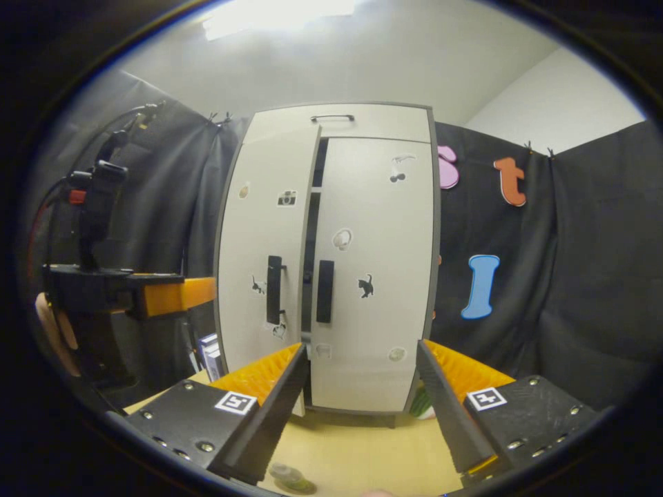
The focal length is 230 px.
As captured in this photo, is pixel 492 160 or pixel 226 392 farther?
pixel 492 160

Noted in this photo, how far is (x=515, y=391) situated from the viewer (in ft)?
0.155

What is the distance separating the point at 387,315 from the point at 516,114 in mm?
1851

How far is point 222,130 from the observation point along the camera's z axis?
2.935ft

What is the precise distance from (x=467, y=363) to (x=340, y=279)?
0.373m

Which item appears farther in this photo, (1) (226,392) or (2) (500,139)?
(2) (500,139)

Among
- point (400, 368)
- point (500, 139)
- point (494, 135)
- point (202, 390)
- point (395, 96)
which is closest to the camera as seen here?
point (202, 390)

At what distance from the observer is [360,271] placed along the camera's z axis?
45.9cm

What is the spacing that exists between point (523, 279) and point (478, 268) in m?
0.268

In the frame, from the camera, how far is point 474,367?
3.41 inches

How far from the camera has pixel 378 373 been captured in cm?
44.2

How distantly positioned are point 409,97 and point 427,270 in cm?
204.6

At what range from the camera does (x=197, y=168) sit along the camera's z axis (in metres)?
0.802

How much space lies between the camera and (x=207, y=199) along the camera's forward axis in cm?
81.8

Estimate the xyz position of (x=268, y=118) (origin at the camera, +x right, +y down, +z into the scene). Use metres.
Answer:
(-0.201, -0.438, 0.538)

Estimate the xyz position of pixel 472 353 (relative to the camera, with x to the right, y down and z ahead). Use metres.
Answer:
(0.636, 0.560, 0.765)

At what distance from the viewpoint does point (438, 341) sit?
31.20 inches
